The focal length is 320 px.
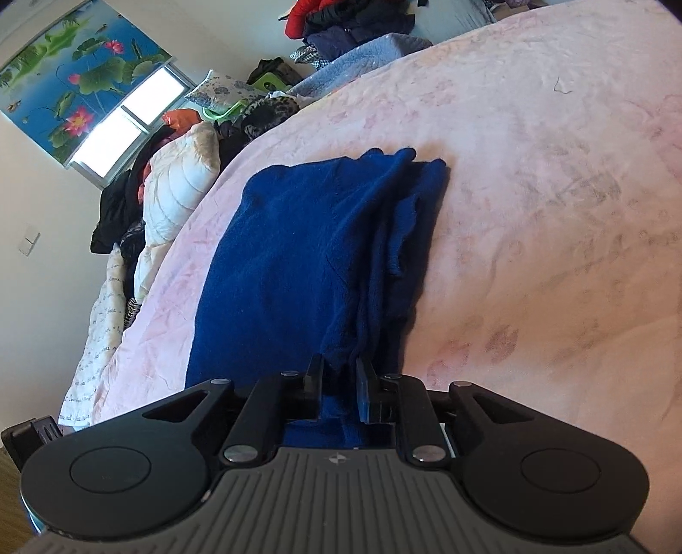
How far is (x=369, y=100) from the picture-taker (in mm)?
410

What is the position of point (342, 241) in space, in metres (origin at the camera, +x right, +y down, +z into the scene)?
(0.001, -0.022, 0.197)

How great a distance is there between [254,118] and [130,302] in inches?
26.46

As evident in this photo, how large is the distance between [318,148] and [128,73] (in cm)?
236.8

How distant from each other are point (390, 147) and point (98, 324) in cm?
107.7

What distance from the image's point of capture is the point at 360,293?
18.2 centimetres

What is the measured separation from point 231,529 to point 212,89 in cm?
239.2

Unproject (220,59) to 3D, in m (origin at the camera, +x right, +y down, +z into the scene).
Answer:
(-1.033, -1.908, 2.178)

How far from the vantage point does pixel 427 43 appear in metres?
0.65

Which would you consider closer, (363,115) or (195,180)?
(363,115)

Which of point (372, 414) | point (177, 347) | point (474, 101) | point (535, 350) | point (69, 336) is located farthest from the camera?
point (69, 336)

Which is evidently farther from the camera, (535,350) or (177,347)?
(177,347)

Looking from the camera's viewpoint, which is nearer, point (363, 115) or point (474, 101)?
point (474, 101)

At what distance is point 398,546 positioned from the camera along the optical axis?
3.3cm

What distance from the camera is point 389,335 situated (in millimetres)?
179

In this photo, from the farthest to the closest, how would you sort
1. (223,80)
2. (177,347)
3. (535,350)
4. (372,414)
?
(223,80) → (177,347) → (535,350) → (372,414)

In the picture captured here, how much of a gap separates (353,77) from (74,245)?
1918 millimetres

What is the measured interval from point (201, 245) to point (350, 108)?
33.1 centimetres

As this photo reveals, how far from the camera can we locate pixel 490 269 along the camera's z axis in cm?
16.7

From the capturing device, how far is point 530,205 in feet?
0.55

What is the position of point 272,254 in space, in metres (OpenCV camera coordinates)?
(-0.056, -0.018, 0.255)

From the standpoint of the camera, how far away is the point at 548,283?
0.14m

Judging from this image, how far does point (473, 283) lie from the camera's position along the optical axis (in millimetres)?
169
